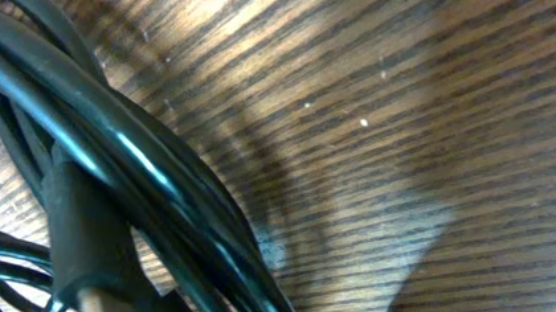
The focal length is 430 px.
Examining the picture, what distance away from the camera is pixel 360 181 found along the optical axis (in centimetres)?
7.9

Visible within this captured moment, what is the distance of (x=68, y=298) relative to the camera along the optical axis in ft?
0.22

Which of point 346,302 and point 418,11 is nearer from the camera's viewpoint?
point 418,11

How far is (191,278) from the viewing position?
84 mm

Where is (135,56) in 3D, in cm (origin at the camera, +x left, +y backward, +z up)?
(2.9, -8.9, 2.0)

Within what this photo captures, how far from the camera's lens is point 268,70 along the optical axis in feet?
0.25

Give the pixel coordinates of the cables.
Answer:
[129,209]

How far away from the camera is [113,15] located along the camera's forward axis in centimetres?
8.6

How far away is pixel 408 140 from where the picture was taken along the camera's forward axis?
0.233ft

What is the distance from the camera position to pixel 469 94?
0.208ft

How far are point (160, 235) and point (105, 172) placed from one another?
16 millimetres

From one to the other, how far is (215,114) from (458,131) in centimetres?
4.6

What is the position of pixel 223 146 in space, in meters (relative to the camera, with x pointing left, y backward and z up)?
(0.011, -0.090, 0.002)

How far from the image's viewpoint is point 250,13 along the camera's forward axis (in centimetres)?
7.3
